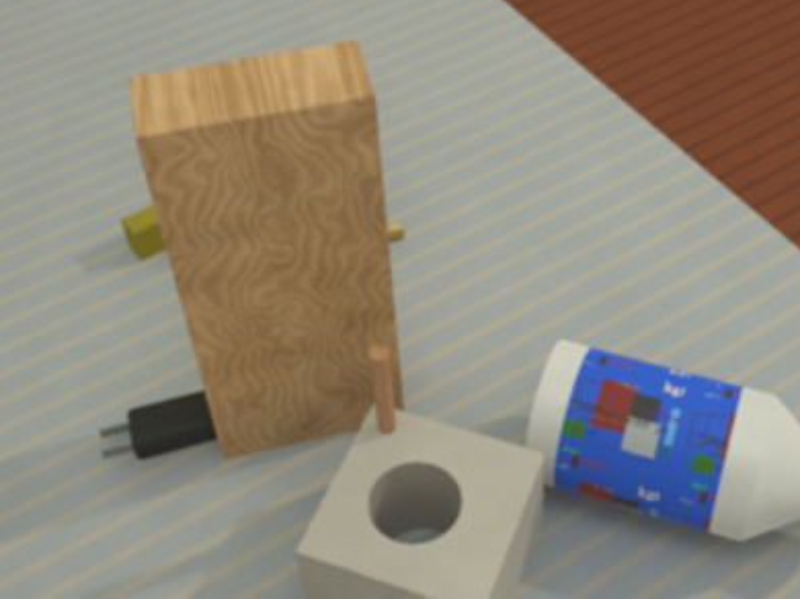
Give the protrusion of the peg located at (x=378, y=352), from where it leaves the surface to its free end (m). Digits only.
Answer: 0.054
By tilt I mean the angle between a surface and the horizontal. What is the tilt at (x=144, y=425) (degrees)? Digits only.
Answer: 1
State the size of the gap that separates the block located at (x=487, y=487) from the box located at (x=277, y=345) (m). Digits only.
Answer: 0.027
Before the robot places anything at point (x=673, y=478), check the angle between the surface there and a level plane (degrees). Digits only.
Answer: 61
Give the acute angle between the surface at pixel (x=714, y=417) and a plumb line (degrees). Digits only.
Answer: 84
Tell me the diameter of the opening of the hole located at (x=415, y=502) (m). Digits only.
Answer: 0.041
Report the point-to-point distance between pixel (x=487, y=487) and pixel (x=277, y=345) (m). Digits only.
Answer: 0.117
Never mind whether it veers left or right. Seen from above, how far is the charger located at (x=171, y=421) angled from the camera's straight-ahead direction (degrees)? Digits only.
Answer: 78
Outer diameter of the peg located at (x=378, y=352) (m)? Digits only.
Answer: 0.008
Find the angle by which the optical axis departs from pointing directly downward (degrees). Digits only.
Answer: 41
